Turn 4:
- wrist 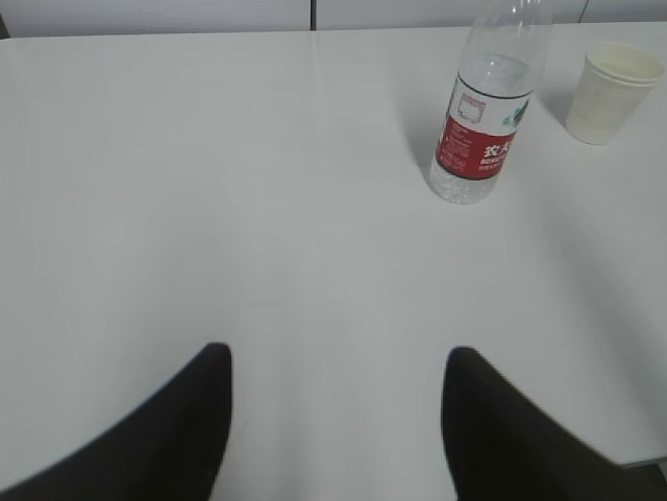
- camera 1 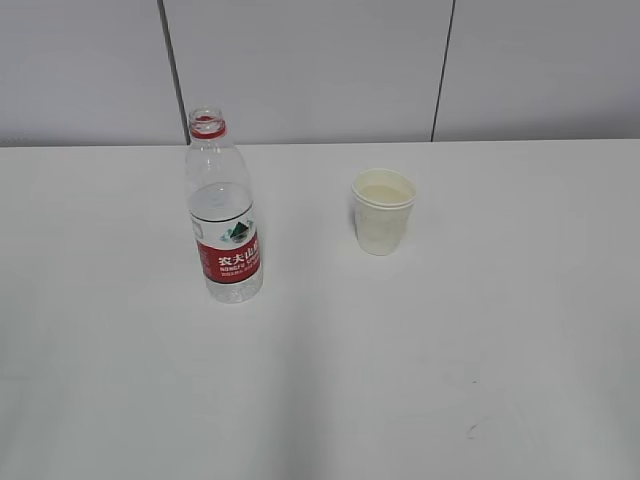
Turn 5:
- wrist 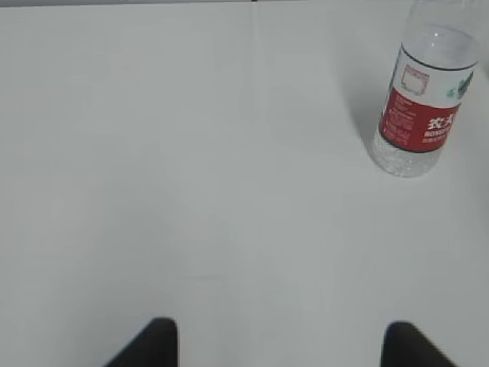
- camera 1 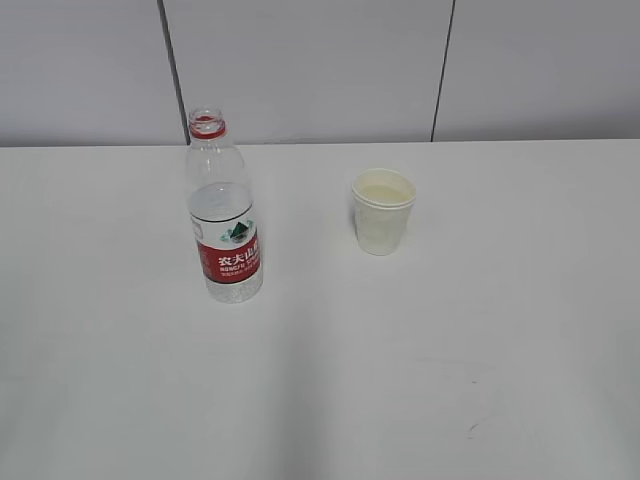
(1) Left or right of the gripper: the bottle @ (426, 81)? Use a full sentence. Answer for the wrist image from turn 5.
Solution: Compared with the jaws, the bottle @ (426, 81) is off to the right.
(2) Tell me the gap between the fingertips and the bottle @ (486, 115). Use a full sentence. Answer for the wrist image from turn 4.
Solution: The bottle @ (486, 115) is located 14.1 inches from the end effector's fingertips.
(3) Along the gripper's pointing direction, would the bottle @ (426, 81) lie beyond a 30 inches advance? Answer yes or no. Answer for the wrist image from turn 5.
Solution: no
